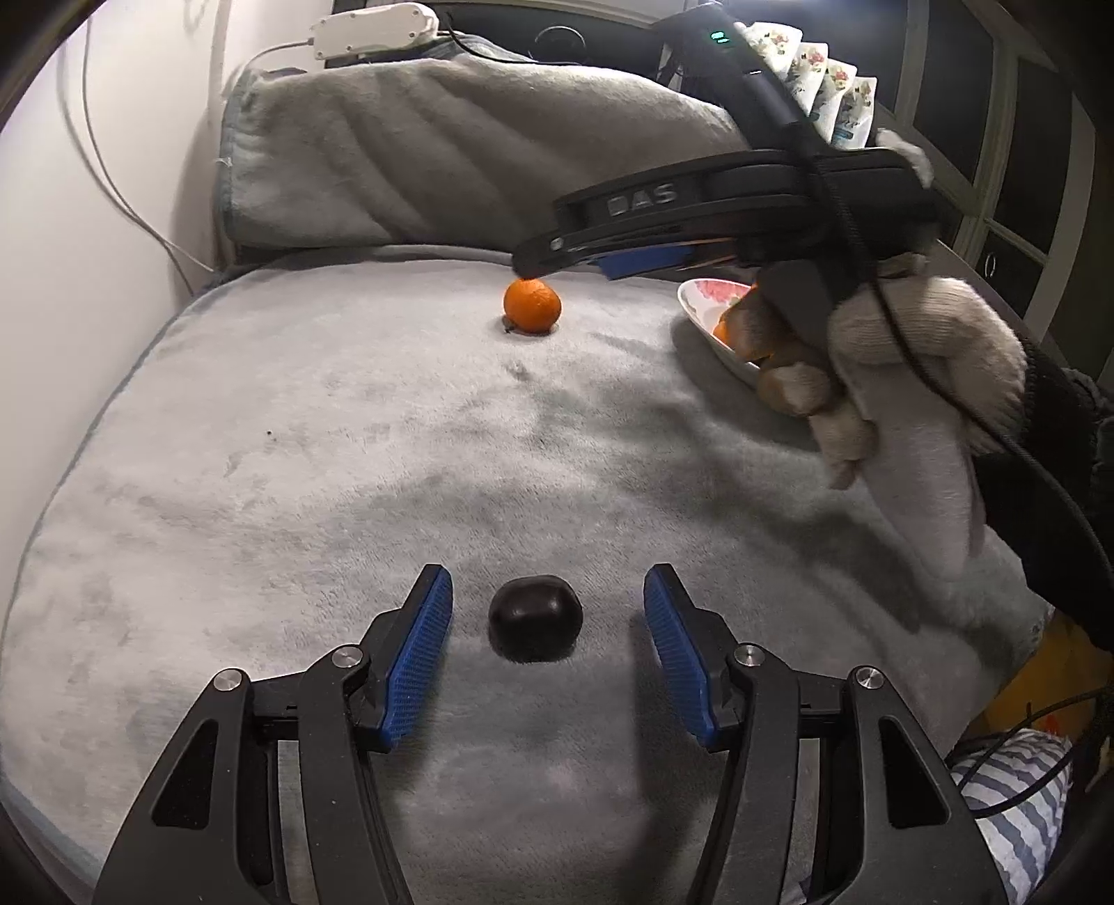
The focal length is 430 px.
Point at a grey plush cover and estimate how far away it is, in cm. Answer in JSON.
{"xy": [313, 431], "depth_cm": 17.8}
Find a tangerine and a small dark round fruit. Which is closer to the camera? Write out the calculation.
Tangerine: at (534, 306), depth: about 25.3 cm
Small dark round fruit: at (534, 618), depth: about 11.4 cm
Depths: 11.4 < 25.3
Closer: small dark round fruit
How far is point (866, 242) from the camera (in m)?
0.086
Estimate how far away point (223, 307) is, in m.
0.254
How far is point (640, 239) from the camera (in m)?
0.124
